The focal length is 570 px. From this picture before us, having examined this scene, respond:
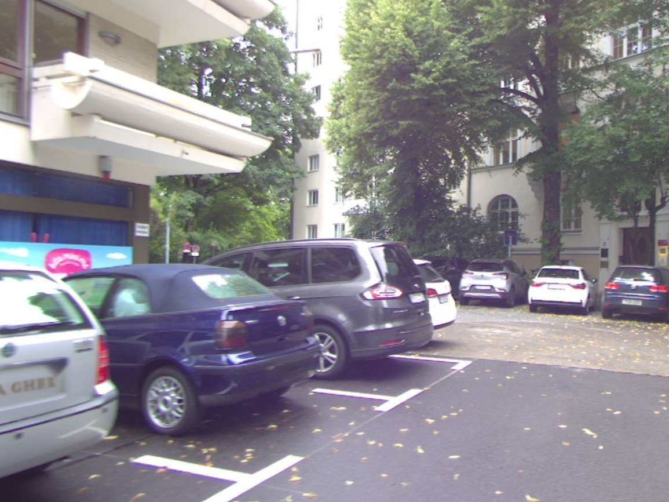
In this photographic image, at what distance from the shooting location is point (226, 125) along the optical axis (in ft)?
36.1

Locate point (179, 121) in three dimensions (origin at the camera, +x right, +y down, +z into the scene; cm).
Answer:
(-261, -212, 1006)

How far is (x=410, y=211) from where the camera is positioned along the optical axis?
2665 centimetres

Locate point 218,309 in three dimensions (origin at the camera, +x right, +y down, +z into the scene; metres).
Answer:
(-0.98, 0.48, 4.98)

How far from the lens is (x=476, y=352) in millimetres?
8620

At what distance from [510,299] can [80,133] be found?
14049 millimetres

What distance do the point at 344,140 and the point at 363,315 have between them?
2030 cm

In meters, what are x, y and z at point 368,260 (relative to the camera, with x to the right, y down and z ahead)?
(0.43, 0.11, 7.01)

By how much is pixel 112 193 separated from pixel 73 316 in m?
8.29

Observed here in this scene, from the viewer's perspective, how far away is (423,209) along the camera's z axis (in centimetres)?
3010

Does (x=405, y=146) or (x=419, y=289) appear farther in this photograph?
(x=405, y=146)

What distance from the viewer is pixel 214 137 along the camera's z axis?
1100cm

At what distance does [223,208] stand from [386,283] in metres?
42.3

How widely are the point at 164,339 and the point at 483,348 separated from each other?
5620mm

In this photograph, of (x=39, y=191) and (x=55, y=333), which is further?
(x=39, y=191)

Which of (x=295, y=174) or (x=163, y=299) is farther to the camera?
(x=295, y=174)

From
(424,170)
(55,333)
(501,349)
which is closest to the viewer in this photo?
(55,333)

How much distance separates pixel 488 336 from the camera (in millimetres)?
10345

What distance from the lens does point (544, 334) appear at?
34.7 ft

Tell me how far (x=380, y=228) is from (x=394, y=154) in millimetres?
6583

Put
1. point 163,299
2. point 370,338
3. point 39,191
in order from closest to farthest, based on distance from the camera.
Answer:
point 163,299 < point 370,338 < point 39,191

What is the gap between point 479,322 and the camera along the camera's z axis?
41.5 ft

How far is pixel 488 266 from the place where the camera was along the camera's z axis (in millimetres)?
18320
